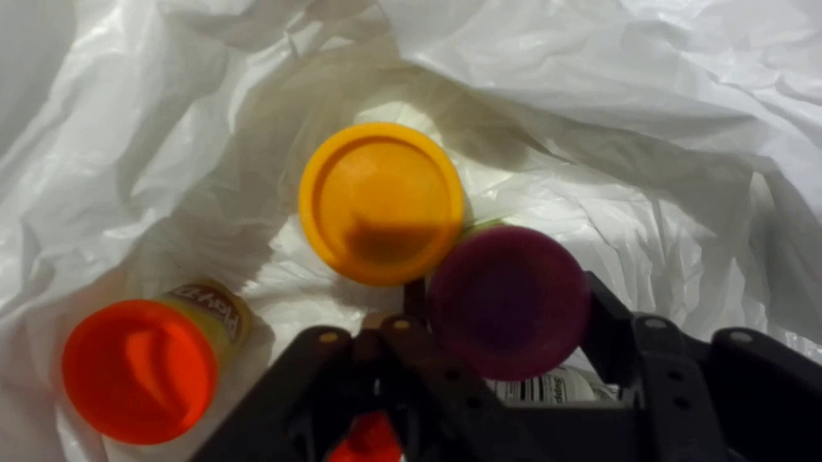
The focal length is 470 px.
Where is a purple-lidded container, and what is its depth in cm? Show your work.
Position in the image: (510, 307)
Edges: (446, 258), (575, 348)
Span in pixels = √((575 - 446)² + (348 - 258)²) = 157 px
True span ≈ 4.9 cm
Distance from the camera = focal length · true span / span in pixels = 470 · 4.9 / 157 = 14.7 cm
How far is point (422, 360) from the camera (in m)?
0.10
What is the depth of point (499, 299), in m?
0.15
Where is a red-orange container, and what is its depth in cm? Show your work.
Position in the image: (140, 373)
Edges: (87, 317), (215, 390)
Span in pixels = √((215 - 87)² + (390 - 317)²) = 147 px
True span ≈ 4.7 cm
Distance from the camera = focal length · true span / span in pixels = 470 · 4.7 / 147 = 15.0 cm
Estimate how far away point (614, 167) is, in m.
0.18
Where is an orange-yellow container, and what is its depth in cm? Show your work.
Position in the image: (383, 204)
Edges: (317, 150), (444, 256)
Span in pixels = √((444 - 317)² + (256 - 150)²) = 165 px
True span ≈ 5.0 cm
Distance from the camera = focal length · true span / span in pixels = 470 · 5.0 / 165 = 14.2 cm
